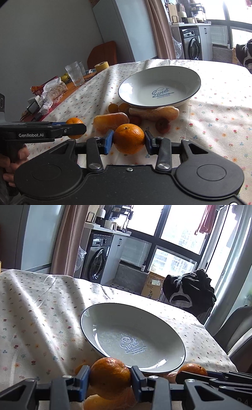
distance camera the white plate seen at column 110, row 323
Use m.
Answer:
roughly 0.355 m
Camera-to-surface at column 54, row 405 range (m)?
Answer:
roughly 0.061 m
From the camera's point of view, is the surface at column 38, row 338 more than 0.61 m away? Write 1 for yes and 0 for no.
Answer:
0
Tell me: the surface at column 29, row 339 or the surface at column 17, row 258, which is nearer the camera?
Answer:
the surface at column 29, row 339
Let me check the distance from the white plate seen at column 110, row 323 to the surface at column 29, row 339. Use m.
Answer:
roughly 0.169 m
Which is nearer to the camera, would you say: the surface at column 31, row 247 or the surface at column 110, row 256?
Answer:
the surface at column 31, row 247
